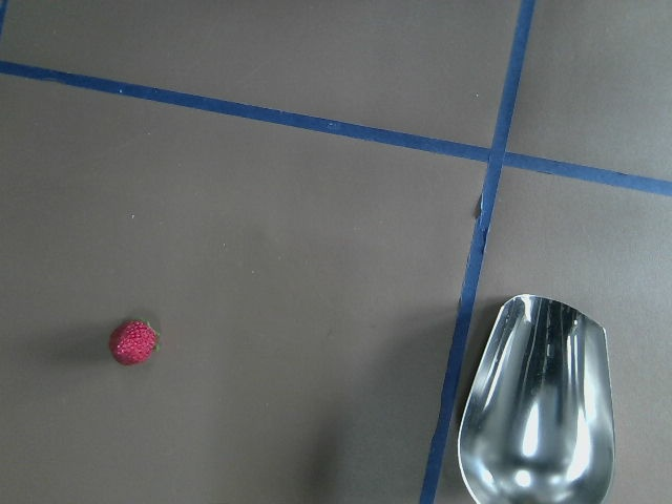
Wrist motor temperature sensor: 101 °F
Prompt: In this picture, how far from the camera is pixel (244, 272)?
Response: 36.4 centimetres

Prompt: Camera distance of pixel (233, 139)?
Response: 36.7 centimetres

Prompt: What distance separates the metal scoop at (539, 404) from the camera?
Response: 32.5 centimetres

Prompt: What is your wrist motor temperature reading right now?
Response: 101 °F

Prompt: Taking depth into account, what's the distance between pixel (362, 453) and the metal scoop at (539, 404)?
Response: 12.8 centimetres

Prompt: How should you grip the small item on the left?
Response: Gently, with light pressure.

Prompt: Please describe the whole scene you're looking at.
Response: I'm looking down at a dull grey-brown surface crossed by blue lines. A small, bumpy red object that looks like a berry sits on the left, and a shiny metal scoop lies at the lower right, partly cut off by the bottom edge of the view.

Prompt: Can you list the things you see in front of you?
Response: I see a small red berry-like object, a shiny metal scoop and blue lines on a grey-brown surface.

